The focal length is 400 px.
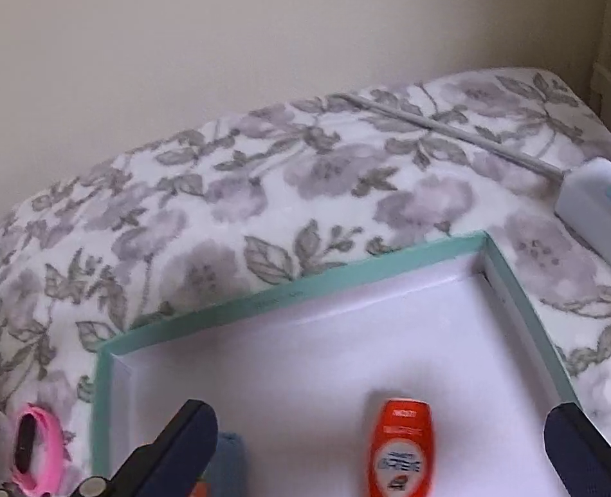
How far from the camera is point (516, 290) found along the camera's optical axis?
6.62 inches

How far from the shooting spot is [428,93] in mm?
346

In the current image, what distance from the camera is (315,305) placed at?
0.210 m

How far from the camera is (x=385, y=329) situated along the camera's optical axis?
200mm

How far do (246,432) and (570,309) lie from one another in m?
0.185

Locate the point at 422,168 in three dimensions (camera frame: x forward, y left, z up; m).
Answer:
(0.276, -0.083, 0.059)

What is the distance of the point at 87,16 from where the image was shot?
31.7 cm

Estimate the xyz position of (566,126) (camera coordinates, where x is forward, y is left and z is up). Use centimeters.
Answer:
(27.9, -22.0, 11.4)

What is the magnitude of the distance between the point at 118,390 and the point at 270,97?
31.2 centimetres

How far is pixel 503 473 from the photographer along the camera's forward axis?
137 mm

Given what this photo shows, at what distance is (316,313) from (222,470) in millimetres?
97

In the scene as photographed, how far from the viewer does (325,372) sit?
7.60 inches

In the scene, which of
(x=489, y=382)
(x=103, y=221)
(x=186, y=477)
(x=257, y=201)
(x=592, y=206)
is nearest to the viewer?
(x=186, y=477)

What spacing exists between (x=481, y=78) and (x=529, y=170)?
0.497 feet

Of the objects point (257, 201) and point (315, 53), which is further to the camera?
point (315, 53)

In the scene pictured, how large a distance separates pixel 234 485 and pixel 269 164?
24.1cm

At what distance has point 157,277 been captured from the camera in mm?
272

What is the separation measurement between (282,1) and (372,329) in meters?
0.317

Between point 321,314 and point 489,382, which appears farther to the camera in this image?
point 321,314

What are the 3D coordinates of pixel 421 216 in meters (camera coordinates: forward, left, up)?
(0.247, -0.074, 0.021)

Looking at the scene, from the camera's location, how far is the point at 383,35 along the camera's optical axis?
0.356 m

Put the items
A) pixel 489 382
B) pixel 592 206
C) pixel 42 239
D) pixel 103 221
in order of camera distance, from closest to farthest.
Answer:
1. pixel 489 382
2. pixel 592 206
3. pixel 103 221
4. pixel 42 239
